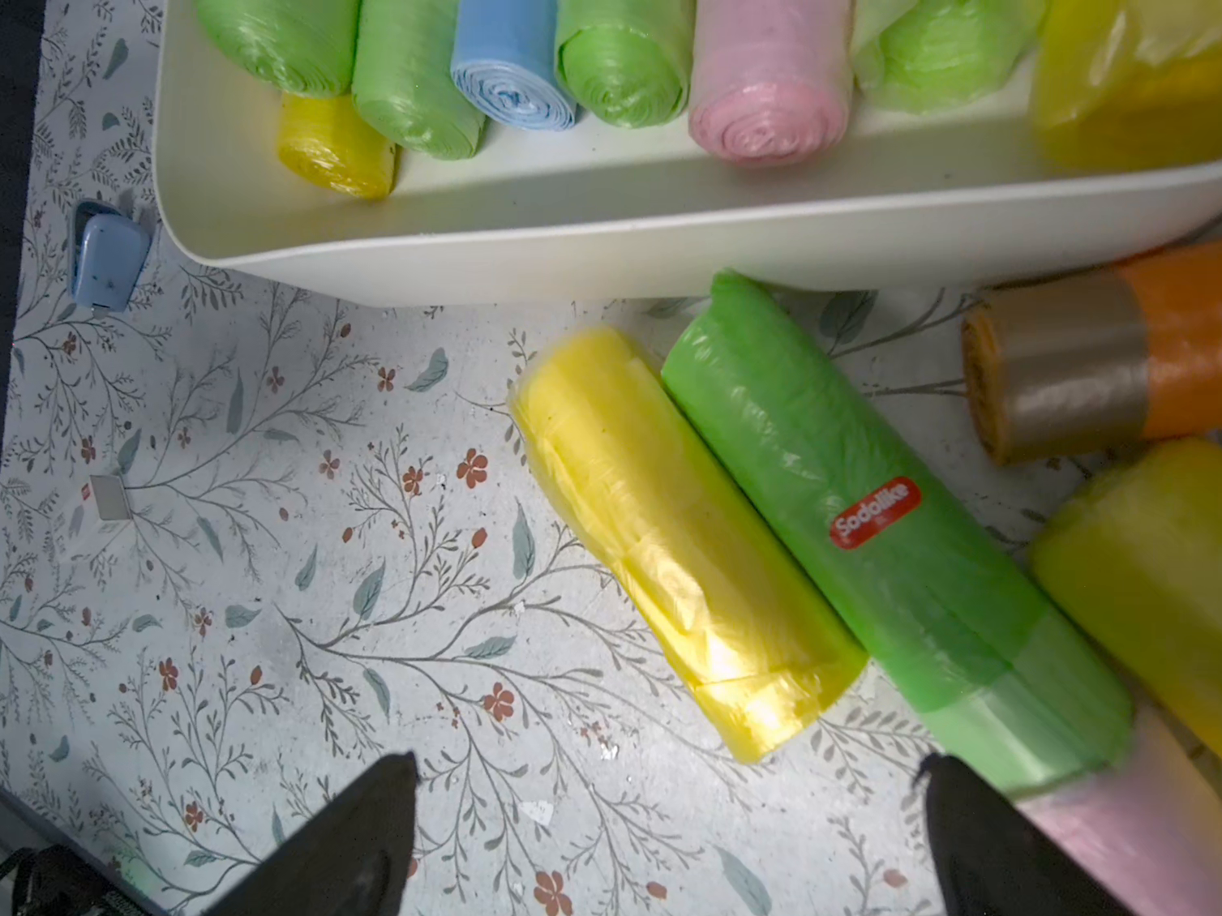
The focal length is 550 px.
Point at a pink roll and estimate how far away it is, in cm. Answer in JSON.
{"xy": [772, 49], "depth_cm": 15.0}
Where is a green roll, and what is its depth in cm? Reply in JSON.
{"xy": [993, 666], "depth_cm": 13.1}
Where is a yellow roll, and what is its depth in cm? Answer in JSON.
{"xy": [766, 657], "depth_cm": 14.8}
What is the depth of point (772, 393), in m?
0.153
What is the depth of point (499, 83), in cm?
20.1
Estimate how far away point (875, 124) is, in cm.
18.1
